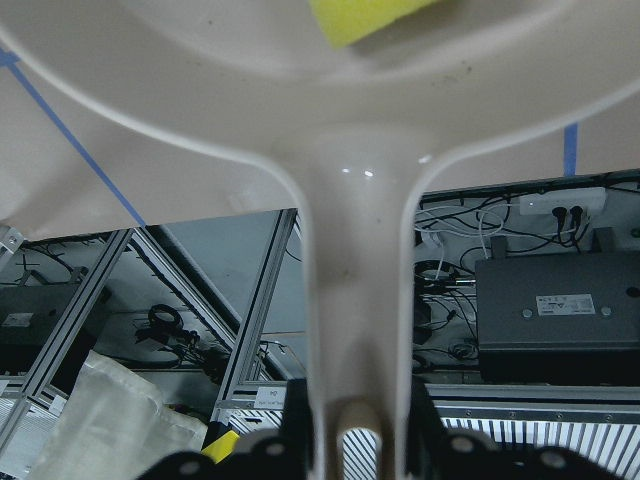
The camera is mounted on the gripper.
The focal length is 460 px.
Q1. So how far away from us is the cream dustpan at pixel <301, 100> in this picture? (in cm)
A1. 17.5 cm.

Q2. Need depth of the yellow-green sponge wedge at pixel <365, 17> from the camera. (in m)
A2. 0.149 m.

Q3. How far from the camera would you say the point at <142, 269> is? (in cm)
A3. 189.9 cm.

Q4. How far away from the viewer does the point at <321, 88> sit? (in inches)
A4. 7.1 in.

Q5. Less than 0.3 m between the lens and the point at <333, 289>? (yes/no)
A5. Yes.

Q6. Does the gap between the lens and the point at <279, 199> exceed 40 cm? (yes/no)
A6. Yes.

